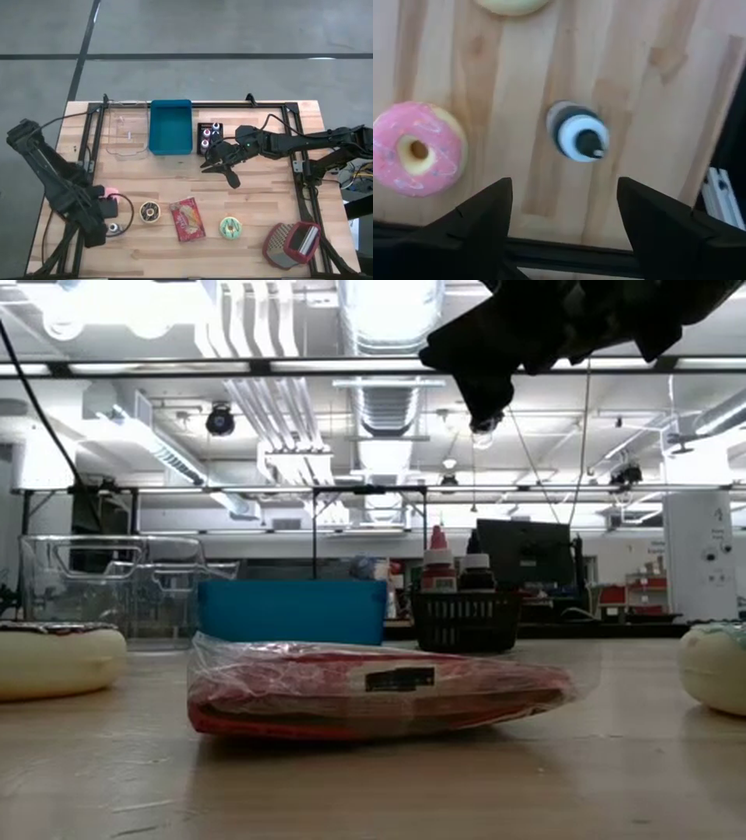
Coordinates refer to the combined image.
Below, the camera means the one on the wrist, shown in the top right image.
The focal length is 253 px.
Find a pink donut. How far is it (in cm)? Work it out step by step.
Location: (416, 148)
Endpoints: (395, 190), (437, 106)
Span in pixels = √((437 − 395)² + (190 − 106)²) = 94 px
True span ≈ 7.8 cm
Distance from the camera = focal length × true span / span in pixels = 253 × 7.8 / 94 = 21.0 cm
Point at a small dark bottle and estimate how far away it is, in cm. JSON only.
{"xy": [579, 137], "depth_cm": 14.4}
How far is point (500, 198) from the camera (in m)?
0.08
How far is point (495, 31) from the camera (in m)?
0.21
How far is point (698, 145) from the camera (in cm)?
25.8
